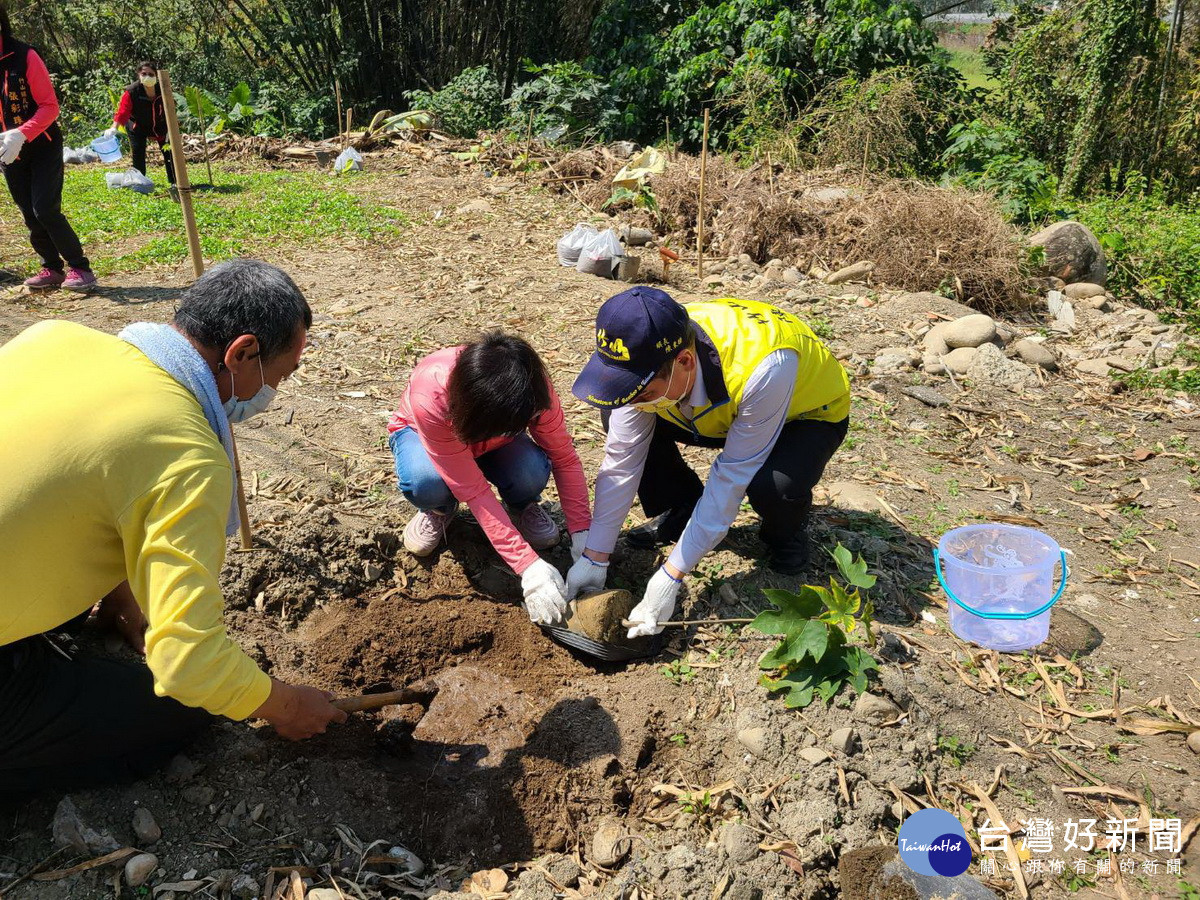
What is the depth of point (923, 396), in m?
4.840
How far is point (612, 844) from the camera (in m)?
2.314
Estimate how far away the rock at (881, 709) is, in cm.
242.8
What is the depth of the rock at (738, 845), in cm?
220.9
